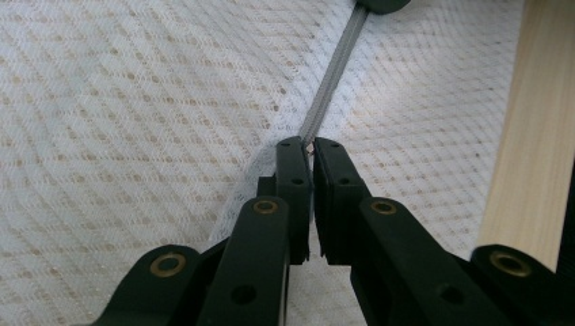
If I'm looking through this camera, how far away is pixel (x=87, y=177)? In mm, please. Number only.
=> 95
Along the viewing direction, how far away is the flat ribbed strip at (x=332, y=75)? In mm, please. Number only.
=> 125
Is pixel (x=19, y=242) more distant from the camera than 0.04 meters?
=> Yes.
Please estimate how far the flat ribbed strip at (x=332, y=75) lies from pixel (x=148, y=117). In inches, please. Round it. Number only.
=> 3
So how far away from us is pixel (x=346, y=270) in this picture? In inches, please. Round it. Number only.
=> 4
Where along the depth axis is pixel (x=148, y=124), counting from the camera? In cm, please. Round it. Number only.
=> 10
